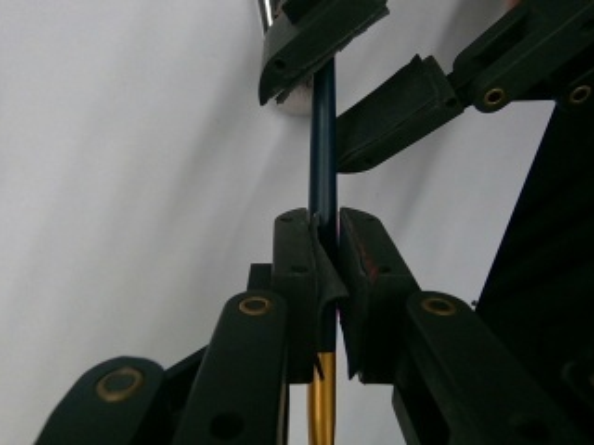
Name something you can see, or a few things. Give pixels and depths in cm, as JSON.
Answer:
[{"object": "brush", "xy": [322, 139], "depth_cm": 9.0}]

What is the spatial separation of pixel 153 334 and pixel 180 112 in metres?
0.11

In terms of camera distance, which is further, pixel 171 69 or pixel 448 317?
pixel 171 69

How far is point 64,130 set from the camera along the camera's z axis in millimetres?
188

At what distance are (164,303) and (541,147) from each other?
20.3 cm

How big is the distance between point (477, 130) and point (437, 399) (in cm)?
16.9

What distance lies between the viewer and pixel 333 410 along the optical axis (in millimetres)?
91

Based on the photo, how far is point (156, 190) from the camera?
190 mm

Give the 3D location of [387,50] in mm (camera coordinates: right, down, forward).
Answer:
(43, -82, 192)

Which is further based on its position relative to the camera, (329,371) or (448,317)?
(329,371)

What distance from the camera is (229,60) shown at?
190 mm

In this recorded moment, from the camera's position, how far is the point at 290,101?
18.0 cm

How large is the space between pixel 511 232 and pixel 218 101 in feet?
0.53

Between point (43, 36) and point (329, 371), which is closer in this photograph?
point (329, 371)

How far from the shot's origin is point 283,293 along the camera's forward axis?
74 mm

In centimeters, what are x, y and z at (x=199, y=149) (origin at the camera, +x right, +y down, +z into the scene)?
(-4.6, -3.5, 19.0)

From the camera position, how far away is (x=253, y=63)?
191mm

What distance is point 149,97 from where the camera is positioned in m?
0.19
